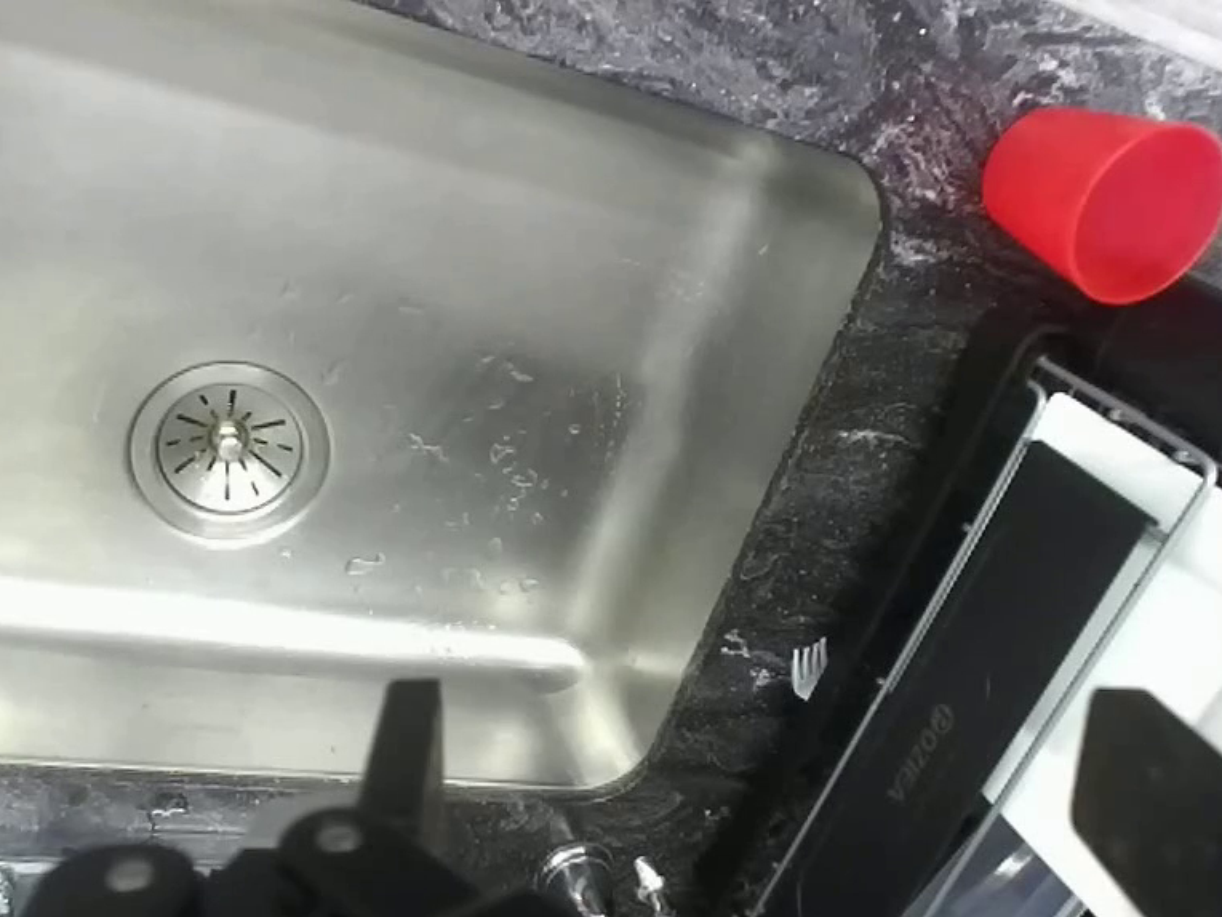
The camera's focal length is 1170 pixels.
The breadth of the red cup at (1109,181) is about 3.0 in.
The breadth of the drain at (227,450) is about 4.5 in.
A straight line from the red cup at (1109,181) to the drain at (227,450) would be 19.2 in long.
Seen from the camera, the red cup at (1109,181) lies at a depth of 20.5 in.
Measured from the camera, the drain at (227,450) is 27.7 in away.
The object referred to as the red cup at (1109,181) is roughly 4.2 in long.
